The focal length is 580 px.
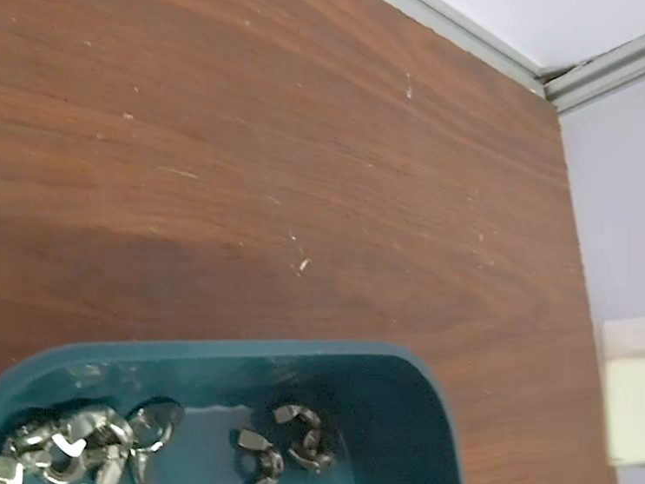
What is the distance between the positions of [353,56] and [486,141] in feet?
0.624

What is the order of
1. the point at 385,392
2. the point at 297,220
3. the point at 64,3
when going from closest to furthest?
the point at 64,3 → the point at 385,392 → the point at 297,220

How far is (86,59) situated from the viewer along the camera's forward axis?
272mm

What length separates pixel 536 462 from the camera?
52.5 centimetres

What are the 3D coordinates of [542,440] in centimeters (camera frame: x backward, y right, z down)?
(-54.3, 18.5, 16.6)

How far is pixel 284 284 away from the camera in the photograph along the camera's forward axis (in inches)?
13.15

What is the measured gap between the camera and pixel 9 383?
13.6 cm

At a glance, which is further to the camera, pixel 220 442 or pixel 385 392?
pixel 385 392

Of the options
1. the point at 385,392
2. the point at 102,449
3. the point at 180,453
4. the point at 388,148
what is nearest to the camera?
the point at 102,449

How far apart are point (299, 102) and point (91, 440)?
0.823 feet

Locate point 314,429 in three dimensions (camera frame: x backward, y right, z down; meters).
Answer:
(-0.306, -0.005, 0.094)

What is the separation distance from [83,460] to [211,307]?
4.09 inches

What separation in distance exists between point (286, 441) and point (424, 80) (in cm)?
33.1

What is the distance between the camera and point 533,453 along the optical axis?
526mm

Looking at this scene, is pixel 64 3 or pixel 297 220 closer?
pixel 64 3

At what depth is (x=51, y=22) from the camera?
0.862 ft

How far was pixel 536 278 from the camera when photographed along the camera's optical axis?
0.616 metres

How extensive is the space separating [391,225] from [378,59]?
121 mm

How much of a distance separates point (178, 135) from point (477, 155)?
33.8cm

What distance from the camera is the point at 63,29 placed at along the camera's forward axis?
26.7 centimetres

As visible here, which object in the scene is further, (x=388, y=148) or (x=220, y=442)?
(x=388, y=148)

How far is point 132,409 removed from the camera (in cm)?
22.0

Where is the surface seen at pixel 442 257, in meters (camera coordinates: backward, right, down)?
(-0.486, 0.086, 0.017)
